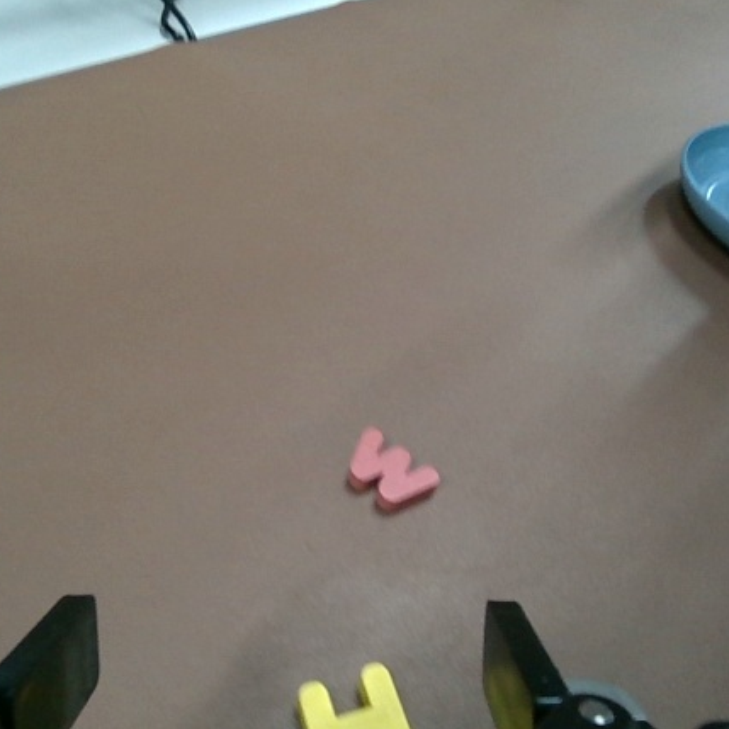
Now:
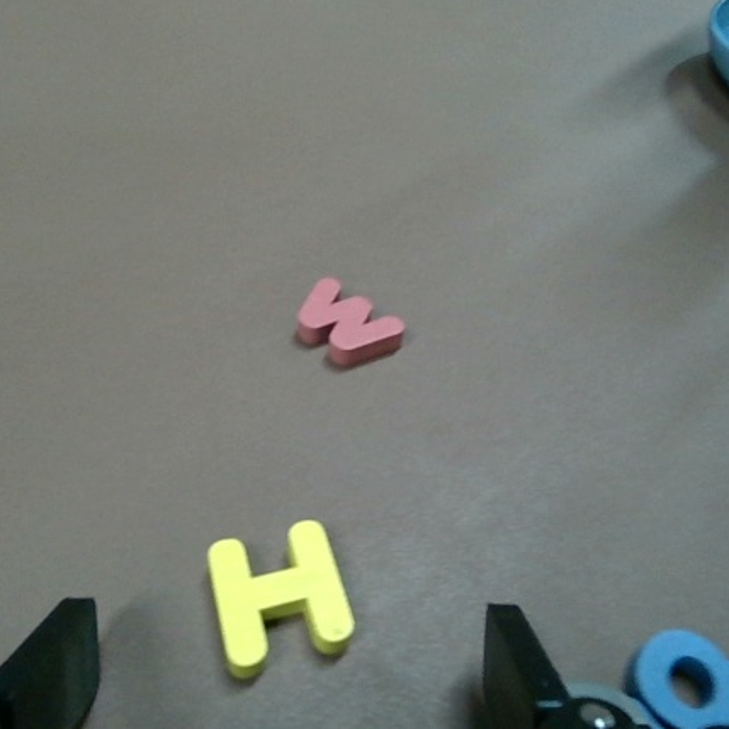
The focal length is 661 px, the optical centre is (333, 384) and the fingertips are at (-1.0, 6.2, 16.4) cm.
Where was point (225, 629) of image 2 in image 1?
out of view
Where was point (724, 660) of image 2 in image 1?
out of view
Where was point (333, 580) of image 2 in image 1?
[401, 718]
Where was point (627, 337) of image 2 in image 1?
[630, 482]
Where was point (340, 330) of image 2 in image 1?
[386, 480]
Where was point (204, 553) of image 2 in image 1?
[295, 695]
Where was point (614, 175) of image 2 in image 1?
[607, 315]
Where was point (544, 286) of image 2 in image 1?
[557, 432]
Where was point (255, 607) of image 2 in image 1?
out of view
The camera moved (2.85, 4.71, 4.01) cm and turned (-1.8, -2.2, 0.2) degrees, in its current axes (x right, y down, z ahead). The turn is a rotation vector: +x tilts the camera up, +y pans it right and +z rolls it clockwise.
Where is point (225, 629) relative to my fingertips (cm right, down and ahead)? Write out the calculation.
In image 1: out of view, so can't triangulate
Depth by eye ~ 14.8 cm
Right of the camera = (x - centre x) * depth / focal length = (225 - 333) * 14.8 / 661 = -2.4 cm
Down from the camera = (y - centre y) * depth / focal length = (629 - 384) * 14.8 / 661 = 5.5 cm
From the fingertips = (right, down, depth) - fingertips = (-2.4, 5.5, 14.8) - (-1.0, 6.2, 16.4) = (-1.4, -0.7, -1.6) cm
Between the fingers? yes
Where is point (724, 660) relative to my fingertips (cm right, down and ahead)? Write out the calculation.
In image 1: out of view, so can't triangulate
Depth by eye ~ 15.0 cm
Right of the camera = (x - centre x) * depth / focal length = (724 - 333) * 15.0 / 661 = 8.9 cm
Down from the camera = (y - centre y) * depth / focal length = (660 - 384) * 15.0 / 661 = 6.3 cm
From the fingertips = (right, down, depth) - fingertips = (8.9, 6.3, 15.0) - (-1.0, 6.2, 16.4) = (9.9, 0.1, -1.4) cm
Between the fingers? no
